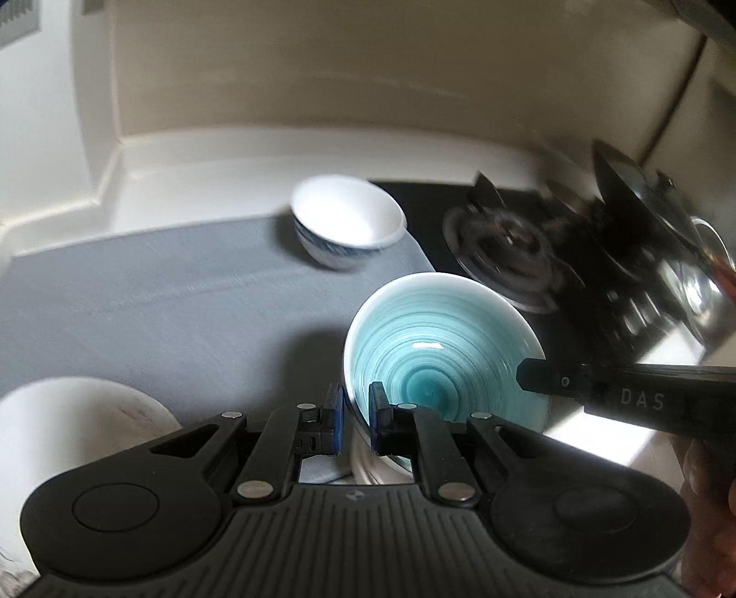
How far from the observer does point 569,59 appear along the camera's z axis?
482 millimetres

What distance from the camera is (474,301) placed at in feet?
0.659

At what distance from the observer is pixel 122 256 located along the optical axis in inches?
11.65

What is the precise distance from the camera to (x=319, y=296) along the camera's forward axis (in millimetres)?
335

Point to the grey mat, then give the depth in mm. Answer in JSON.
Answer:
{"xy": [160, 303], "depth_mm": 283}

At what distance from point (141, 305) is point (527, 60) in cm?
73.8

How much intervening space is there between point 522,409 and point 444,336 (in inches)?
2.65

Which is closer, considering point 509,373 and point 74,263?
point 509,373

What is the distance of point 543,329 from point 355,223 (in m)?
0.265

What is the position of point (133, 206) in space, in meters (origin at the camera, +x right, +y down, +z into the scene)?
(-0.298, -0.134, 0.360)

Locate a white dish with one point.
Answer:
(69,422)

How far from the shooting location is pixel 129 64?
0.279 m

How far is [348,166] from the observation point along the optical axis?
51.4 cm

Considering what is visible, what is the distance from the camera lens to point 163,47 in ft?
0.938

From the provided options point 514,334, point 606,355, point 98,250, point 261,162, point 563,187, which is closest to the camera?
point 514,334

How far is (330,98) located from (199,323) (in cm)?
38.6

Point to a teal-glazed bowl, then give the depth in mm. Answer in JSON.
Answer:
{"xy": [436, 349], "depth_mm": 211}

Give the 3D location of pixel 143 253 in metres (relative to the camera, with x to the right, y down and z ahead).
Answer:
(-0.232, -0.058, 0.307)

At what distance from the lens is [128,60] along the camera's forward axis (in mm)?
274

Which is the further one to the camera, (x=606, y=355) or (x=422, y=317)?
(x=606, y=355)
